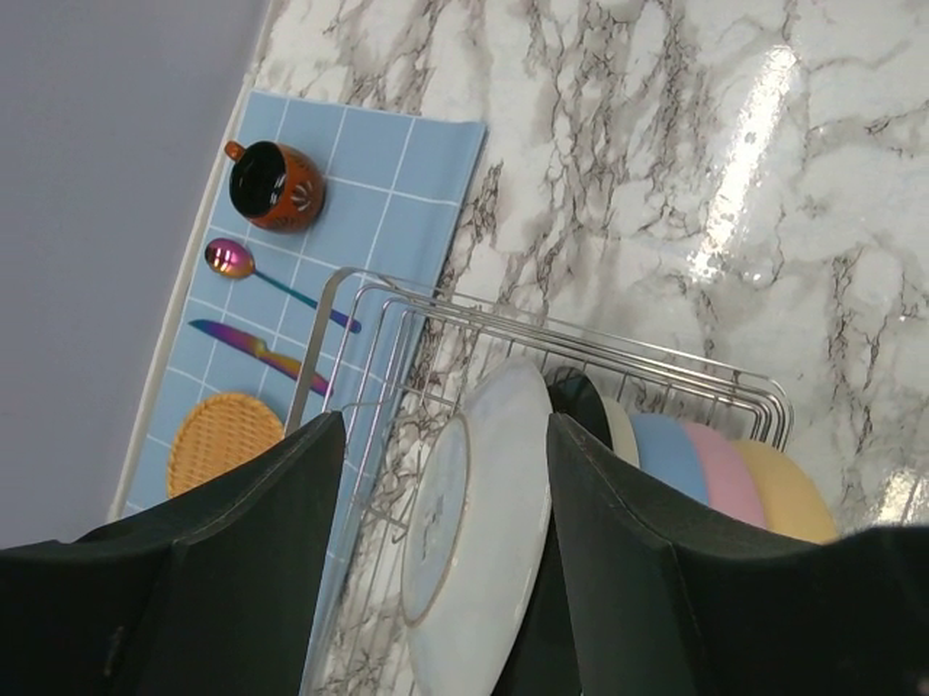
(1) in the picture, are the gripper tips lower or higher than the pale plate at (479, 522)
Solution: Higher.
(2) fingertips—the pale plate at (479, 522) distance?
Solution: About 15 centimetres.
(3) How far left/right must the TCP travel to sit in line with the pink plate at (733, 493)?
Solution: Right: 12 centimetres.
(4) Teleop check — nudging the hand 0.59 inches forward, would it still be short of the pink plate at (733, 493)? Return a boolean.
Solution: True
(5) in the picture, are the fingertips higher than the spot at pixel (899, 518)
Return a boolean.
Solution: True.
